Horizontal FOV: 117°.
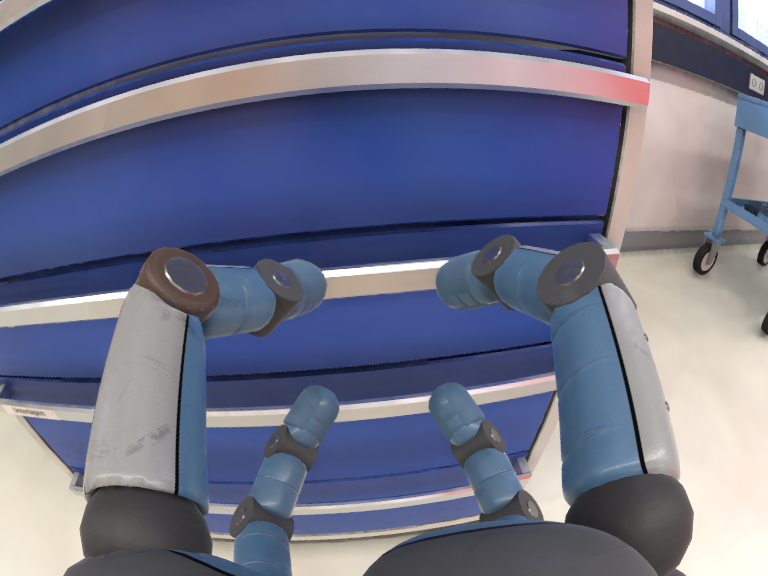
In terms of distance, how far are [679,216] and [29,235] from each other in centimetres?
211.5

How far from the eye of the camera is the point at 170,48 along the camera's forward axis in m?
0.173

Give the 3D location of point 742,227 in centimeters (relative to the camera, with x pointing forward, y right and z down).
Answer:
(148.8, 211.1, -35.6)

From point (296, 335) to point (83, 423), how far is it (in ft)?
1.091

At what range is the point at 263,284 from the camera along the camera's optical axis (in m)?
0.112

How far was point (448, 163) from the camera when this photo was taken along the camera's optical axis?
9.35 inches

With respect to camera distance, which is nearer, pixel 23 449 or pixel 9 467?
pixel 9 467

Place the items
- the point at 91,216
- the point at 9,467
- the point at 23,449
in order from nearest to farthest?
1. the point at 91,216
2. the point at 9,467
3. the point at 23,449

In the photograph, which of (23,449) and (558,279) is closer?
(558,279)

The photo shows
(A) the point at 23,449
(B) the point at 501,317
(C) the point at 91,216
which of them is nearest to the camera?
(C) the point at 91,216

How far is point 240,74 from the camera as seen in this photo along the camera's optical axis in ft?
0.537

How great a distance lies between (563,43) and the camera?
0.643ft

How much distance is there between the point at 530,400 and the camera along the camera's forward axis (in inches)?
15.20

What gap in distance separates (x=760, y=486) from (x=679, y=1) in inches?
67.87

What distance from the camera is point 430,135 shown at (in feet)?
0.742

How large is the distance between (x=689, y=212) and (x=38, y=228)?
2163mm

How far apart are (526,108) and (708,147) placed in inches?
71.70

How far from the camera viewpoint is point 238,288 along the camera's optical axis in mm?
101

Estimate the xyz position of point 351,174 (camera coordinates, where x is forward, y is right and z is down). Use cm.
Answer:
(23.5, -2.1, -7.3)

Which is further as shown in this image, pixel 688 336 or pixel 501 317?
pixel 688 336

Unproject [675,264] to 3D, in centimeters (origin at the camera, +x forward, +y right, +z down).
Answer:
(136.4, 133.2, -10.7)

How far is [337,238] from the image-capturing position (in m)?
0.259
